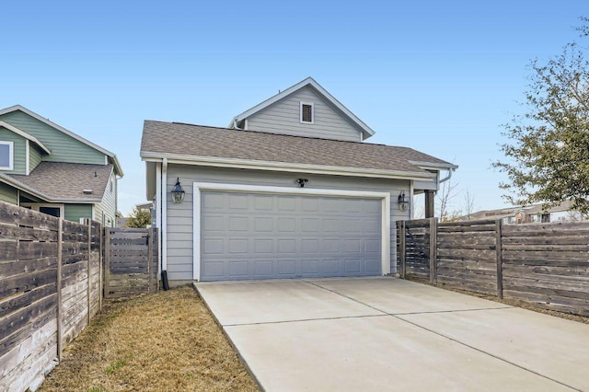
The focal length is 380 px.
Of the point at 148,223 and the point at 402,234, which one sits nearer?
the point at 402,234

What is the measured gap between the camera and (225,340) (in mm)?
4289

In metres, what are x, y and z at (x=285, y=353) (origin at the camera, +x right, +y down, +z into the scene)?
(-0.08, 1.52, 3.68)

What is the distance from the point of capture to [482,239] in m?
6.98

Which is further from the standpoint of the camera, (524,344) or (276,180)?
(276,180)

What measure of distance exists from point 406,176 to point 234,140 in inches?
172

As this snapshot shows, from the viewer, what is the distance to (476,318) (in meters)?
5.19

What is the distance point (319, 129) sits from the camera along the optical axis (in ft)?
44.2

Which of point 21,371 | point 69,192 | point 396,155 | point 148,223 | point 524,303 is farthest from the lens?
point 148,223

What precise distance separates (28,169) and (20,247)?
13417 mm

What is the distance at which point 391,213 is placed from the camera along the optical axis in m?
9.49

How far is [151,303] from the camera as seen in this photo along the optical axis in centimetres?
651

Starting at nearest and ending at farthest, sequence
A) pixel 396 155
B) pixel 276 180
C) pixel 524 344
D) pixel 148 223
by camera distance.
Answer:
pixel 524 344 → pixel 276 180 → pixel 396 155 → pixel 148 223

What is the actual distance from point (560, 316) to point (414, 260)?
3.53 metres

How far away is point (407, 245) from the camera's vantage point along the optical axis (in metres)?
9.12

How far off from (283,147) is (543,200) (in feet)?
23.6

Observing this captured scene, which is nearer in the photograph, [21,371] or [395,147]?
[21,371]

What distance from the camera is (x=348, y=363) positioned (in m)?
3.42

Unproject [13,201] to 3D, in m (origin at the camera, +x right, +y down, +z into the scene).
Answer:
(-8.21, 0.15, 11.15)

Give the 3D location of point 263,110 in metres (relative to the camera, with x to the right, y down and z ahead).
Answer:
(-1.04, -2.88, 12.90)

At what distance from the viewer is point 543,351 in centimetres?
381

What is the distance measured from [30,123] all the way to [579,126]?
60.8ft

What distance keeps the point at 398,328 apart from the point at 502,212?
1079 inches
